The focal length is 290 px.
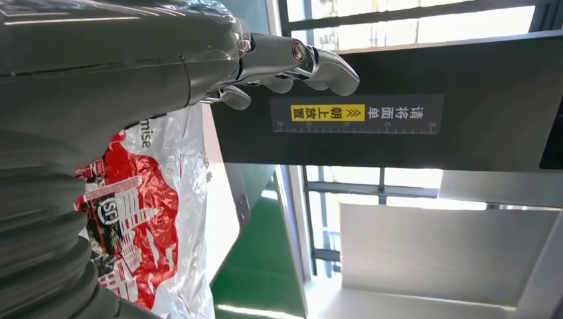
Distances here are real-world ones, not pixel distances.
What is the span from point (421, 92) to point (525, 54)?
0.238ft

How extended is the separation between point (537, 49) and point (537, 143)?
0.255ft

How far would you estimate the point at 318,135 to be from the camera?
292 mm

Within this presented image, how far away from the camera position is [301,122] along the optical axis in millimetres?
290

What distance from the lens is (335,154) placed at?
29.7 centimetres

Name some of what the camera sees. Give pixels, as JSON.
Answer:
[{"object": "package", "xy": [153, 219]}]

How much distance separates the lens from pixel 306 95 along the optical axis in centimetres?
27.5

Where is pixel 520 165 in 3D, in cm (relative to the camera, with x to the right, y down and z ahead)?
(20.8, 0.8, 24.8)

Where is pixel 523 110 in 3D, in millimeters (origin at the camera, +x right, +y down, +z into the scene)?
(193, -37, 227)

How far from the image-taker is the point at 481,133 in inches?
9.63

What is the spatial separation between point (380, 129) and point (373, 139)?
1.2 centimetres

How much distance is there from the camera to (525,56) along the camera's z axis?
21.1 cm

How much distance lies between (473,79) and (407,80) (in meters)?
0.049

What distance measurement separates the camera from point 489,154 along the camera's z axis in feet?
0.824

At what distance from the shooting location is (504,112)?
0.232 metres
